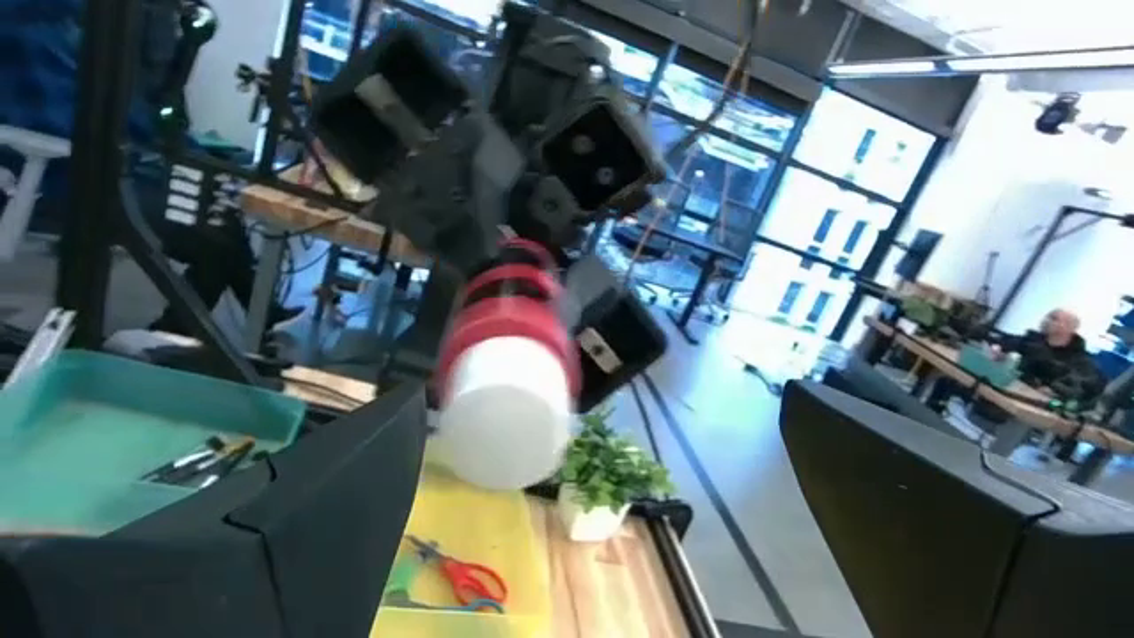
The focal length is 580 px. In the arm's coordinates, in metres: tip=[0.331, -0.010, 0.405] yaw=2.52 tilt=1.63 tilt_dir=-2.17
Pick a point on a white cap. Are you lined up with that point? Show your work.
White cap: pixel (505, 412)
Where the gripper would land if lowered straight down: below the picture
Offset right in the picture ≈ -0.020 m
Offset up in the picture ≈ 0.003 m
Picture right, in the arm's axes = (cos(yaw), sin(yaw)) = (cos(2.52), sin(2.52)) = (-0.813, 0.582)
Picture up, in the arm's axes = (-sin(yaw), cos(yaw)) = (-0.582, -0.813)
Move = offset right × picture right + offset up × picture up = -0.020 × (-0.813, 0.582) + 0.003 × (-0.582, -0.813) = (0.015, -0.014) m
Goal = tip + move = (0.331, -0.010) + (0.015, -0.014) = (0.346, -0.024) m
Length of the move = √(0.015² + (-0.014)²) = 0.021 m
Lined up (within 0.02 m)? 0.021 ≥ 0.02, so no
